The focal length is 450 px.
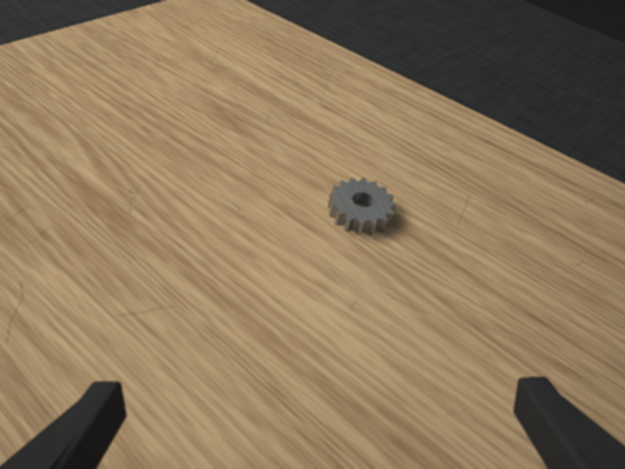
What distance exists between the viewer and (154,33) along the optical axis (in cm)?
29.2

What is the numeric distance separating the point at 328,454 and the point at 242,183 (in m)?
0.121

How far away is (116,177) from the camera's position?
198mm

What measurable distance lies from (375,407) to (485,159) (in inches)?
6.04

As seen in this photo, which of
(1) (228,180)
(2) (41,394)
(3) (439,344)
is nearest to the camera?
(2) (41,394)

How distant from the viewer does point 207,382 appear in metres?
0.142

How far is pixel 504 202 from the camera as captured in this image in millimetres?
217

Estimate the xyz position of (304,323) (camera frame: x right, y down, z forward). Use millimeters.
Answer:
(-3, 32, 160)

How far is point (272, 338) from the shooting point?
0.154 metres

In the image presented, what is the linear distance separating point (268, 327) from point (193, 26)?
0.236 metres

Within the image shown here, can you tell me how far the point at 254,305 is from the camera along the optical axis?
6.39 inches

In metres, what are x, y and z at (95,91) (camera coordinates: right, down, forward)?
(-0.116, -0.076, 0.240)

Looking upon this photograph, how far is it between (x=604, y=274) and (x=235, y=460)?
0.552ft

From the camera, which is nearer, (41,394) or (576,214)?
(41,394)

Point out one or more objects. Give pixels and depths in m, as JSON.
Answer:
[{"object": "gear", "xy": [358, 215], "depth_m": 0.189}]

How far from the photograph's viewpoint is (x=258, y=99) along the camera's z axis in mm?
253

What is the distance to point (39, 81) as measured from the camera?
0.791ft
